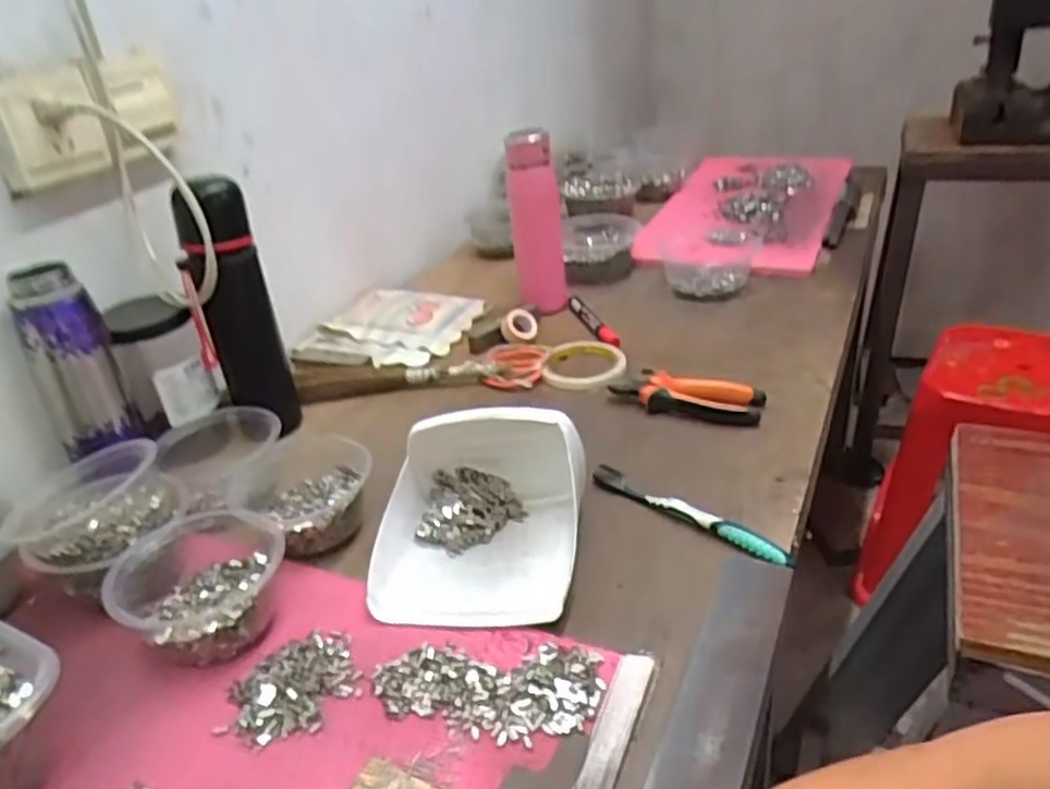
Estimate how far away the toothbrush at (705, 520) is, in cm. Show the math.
Edge pixels: (594, 471), (795, 563)
True size across the line of sight ≈ 17.9 cm
Size in the image = √((795 - 594)² + (563 - 471)²) = 221 px
Focal length ≈ 780 px
Distance from the camera = focal length · true size / size in the image = 780 · 17.9 / 221 = 63.2 cm
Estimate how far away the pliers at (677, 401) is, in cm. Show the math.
Edge pixels: (607, 386), (762, 408)
True size across the line of sight ≈ 15.9 cm
Size in the image = √((762 - 607)² + (408 - 386)²) = 157 px
Distance from the camera = focal length · true size / size in the image = 780 · 15.9 / 157 = 79.0 cm
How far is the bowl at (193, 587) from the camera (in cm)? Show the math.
Edge pixels: (100, 590), (273, 590)
True size across the line of sight ≈ 12.5 cm
Size in the image = 273 - 100 = 173 px
Distance from the camera = focal length · true size / size in the image = 780 · 12.5 / 173 = 56.4 cm
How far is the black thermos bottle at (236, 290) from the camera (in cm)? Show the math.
Edge pixels: (210, 175), (284, 437)
True size across the line of sight ≈ 26.2 cm
Size in the image = √((284 - 210)² + (437 - 175)²) = 272 px
Distance from the camera = focal length · true size / size in the image = 780 · 26.2 / 272 = 75.1 cm
